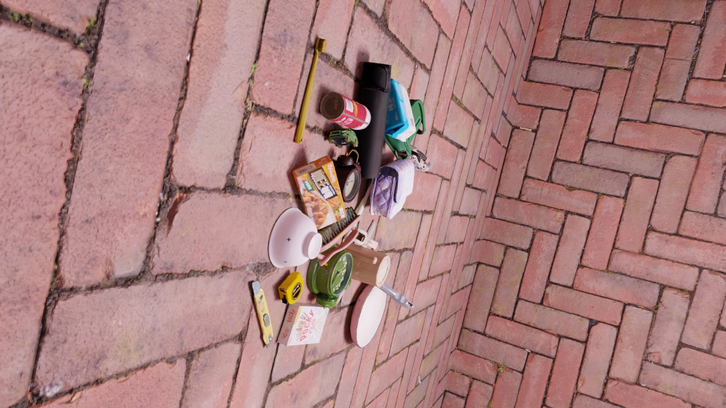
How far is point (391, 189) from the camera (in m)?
1.267
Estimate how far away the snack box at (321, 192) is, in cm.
100.0
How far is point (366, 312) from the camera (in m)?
1.421
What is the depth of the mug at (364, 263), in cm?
122.8
